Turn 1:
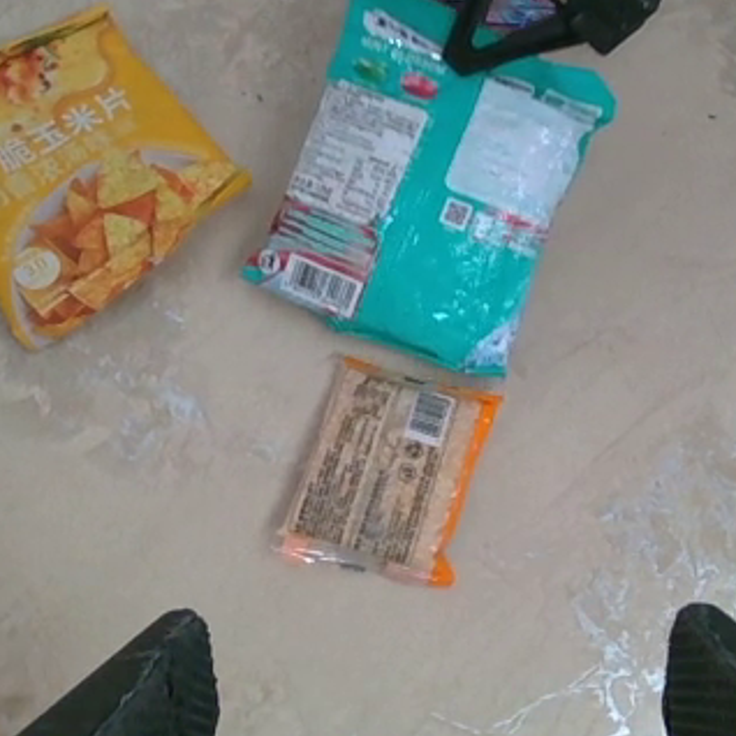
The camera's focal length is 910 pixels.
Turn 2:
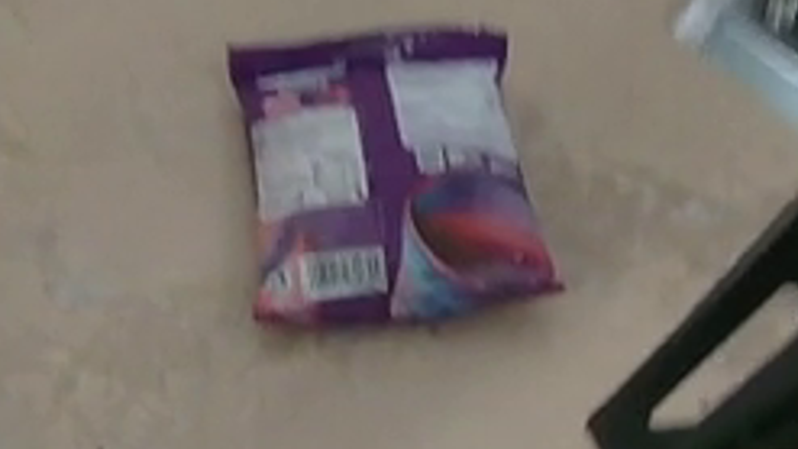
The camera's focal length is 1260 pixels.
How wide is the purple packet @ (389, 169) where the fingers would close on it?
Roughly 12 centimeters
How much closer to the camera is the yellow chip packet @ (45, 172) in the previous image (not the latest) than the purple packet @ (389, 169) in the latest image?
13 centimeters
